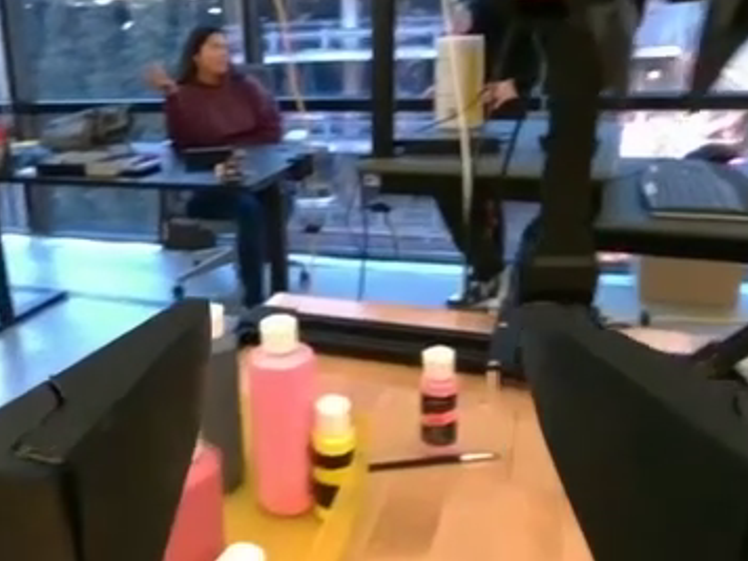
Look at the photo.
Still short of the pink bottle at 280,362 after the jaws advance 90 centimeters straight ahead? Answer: no
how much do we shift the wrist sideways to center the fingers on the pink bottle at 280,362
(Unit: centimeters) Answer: left 2.9
